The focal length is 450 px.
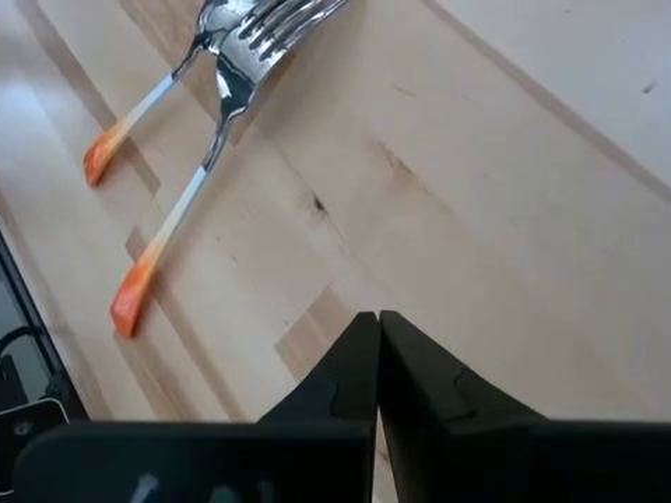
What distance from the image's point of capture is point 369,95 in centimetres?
15.5

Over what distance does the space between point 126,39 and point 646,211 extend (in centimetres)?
24.5

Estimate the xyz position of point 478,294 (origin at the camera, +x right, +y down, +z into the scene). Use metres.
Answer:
(0.043, 0.013, 0.136)

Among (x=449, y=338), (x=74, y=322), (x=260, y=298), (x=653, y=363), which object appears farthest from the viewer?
(x=74, y=322)

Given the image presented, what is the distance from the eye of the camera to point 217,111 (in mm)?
196

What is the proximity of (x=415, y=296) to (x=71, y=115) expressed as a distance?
0.779 ft

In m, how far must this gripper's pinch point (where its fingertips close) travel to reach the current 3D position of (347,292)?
0.053

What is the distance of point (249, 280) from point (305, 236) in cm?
3.4

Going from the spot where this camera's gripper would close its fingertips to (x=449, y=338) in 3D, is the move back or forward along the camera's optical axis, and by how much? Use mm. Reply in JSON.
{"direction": "forward", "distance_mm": 32}

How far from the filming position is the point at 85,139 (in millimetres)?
257

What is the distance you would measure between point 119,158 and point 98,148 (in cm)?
1.1

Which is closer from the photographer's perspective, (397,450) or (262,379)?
(397,450)

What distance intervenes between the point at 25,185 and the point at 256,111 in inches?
8.33

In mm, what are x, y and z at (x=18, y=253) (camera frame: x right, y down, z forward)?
(-218, 1, 307)

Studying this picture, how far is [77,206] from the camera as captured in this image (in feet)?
0.862

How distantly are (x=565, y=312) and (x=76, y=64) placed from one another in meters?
0.287

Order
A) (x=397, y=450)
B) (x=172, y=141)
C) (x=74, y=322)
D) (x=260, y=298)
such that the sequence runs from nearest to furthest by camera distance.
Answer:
(x=397, y=450) → (x=260, y=298) → (x=172, y=141) → (x=74, y=322)

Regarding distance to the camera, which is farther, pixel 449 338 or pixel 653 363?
pixel 449 338

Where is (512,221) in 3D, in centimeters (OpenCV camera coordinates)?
(5.1, -0.9, 13.0)

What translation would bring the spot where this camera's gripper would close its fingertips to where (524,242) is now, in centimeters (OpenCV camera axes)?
(4.4, -2.2, 2.0)

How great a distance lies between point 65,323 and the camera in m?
0.273

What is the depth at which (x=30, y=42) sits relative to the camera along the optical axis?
29.7 centimetres

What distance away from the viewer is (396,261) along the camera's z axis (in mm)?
151

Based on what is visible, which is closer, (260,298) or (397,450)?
(397,450)

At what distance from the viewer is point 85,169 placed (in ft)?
0.812

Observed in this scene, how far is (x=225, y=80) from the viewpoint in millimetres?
177

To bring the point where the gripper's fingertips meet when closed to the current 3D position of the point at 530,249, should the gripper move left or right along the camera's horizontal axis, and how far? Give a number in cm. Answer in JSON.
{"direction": "right", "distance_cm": 4.5}
